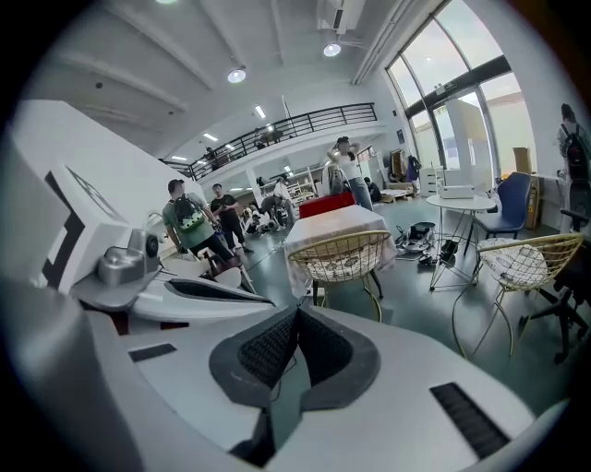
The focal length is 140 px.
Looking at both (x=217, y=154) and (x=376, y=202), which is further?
(x=217, y=154)

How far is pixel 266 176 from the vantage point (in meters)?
5.052

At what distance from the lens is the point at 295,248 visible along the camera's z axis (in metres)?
0.842

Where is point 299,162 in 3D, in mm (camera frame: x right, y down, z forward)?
(48, -2796, 4903)

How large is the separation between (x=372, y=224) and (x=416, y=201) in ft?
11.533

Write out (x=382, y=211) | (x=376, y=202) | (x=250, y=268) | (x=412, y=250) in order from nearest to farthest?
(x=412, y=250)
(x=250, y=268)
(x=382, y=211)
(x=376, y=202)

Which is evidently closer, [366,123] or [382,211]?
[382,211]

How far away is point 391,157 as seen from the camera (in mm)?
3949

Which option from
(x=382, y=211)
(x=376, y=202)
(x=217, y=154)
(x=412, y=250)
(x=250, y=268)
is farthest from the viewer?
(x=217, y=154)

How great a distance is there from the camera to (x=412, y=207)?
8.513 feet

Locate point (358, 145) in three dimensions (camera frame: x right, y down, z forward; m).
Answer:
(0.922, -1.397, 1.806)

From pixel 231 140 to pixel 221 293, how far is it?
6165mm

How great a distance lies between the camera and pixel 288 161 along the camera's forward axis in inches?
188.23

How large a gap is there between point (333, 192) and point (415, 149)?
4091 millimetres

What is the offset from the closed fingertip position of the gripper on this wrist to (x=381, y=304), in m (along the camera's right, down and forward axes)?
(0.637, 0.465, 0.792)

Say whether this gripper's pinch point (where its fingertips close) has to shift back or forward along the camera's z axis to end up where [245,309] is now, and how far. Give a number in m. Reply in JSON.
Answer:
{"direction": "back", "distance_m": 0.021}

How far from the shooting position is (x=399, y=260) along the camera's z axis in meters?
1.280

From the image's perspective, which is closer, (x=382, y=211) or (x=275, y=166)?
(x=382, y=211)

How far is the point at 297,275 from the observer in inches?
35.68

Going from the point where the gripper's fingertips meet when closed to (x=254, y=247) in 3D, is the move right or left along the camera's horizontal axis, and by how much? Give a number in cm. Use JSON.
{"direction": "left", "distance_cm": 110.6}

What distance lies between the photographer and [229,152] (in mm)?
4466

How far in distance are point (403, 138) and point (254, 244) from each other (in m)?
5.642

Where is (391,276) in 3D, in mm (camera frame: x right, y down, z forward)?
(864, 372, 1134)

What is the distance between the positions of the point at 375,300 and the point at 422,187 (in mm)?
4177

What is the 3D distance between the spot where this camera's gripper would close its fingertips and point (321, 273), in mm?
580

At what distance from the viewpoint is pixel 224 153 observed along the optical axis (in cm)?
448.2

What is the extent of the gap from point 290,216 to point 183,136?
466.6cm
